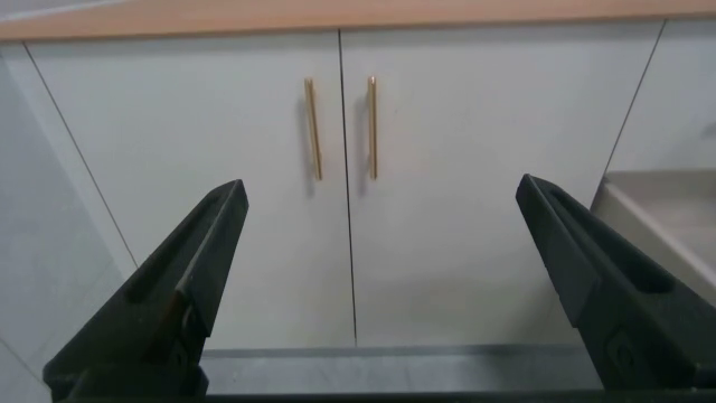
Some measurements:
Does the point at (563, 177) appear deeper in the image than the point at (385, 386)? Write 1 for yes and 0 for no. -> 0
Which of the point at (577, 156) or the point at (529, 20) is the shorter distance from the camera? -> point at (529, 20)
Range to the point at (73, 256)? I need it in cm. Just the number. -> 57.0
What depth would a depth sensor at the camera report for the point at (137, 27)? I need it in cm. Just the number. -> 43.5
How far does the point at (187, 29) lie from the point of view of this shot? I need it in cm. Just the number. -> 43.4
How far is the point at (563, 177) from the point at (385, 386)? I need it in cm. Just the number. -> 58.3
